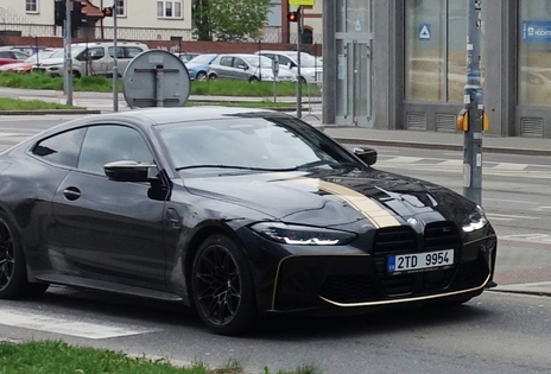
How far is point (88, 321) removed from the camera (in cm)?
1042

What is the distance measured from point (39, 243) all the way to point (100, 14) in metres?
67.5

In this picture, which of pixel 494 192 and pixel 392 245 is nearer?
pixel 392 245

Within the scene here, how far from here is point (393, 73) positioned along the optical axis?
118 feet

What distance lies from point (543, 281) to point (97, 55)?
5292cm

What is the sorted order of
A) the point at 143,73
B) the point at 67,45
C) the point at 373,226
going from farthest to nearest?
the point at 67,45 → the point at 143,73 → the point at 373,226

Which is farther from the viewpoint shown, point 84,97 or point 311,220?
point 84,97

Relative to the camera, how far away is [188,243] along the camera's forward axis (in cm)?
981

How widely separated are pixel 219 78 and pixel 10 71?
899 cm

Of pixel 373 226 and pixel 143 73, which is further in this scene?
pixel 143 73

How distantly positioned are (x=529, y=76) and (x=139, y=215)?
78.7 ft

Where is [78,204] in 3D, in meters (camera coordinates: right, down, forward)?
(-1.37, 0.12, 10.68)

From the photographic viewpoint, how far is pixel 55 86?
57524 mm

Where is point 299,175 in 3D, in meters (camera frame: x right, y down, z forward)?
(0.16, -0.08, 10.27)

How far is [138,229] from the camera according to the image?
10203 mm

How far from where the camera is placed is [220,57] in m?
61.9

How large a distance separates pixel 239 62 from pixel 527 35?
29.8 meters

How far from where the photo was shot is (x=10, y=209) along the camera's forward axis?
36.7 feet

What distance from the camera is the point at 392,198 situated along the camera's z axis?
977 centimetres

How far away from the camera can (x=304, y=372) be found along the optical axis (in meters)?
8.02

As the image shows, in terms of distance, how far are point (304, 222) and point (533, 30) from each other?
2454cm

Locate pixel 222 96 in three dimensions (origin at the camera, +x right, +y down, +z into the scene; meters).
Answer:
(-1.80, -3.08, 52.46)

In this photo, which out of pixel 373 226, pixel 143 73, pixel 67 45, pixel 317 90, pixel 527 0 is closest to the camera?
pixel 373 226
